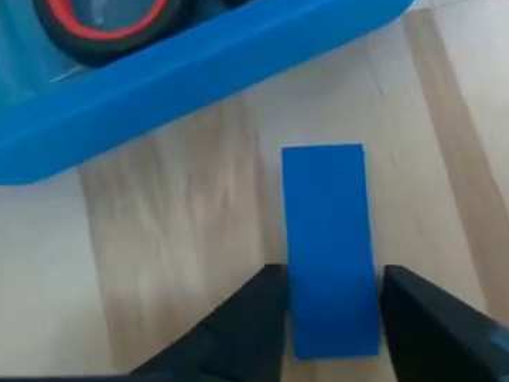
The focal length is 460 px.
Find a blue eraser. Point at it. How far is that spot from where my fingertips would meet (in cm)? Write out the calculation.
Where the fingertips would meet: pixel (334, 286), depth ≈ 11.0 cm
Blue eraser: pixel (328, 236), depth ≈ 10.2 cm
Ahead = object depth - fingertip depth = 10.2 - 11.0 = -0.8 cm
Right of the fingertips ≈ -0.2 cm
Down from the fingertips ≈ -1.2 cm
Distance = √(ahead² + right² + down²) = √((-0.8)² + (-0.2)² + (-1.2)²) = 1.5 cm
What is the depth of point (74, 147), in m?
0.095
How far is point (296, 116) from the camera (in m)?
0.107
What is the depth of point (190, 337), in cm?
7.0
